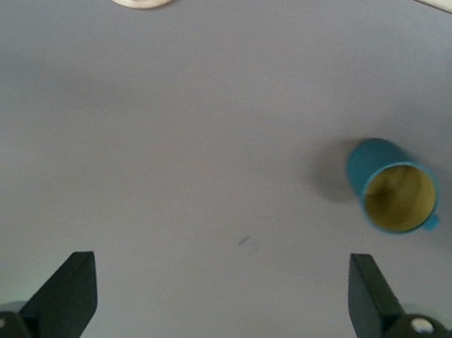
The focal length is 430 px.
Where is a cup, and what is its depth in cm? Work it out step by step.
Position in the image: (394, 187)
Endpoints: (372, 138), (415, 228)
Size in the image = √((415 - 372)² + (228 - 138)²) = 100 px
True size ≈ 11.5 cm
Depth = focal length × true size / size in the image = 430 × 11.5 / 100 = 49.5 cm
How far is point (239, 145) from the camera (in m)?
0.542
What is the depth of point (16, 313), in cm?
11.9
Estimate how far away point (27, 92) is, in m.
0.533
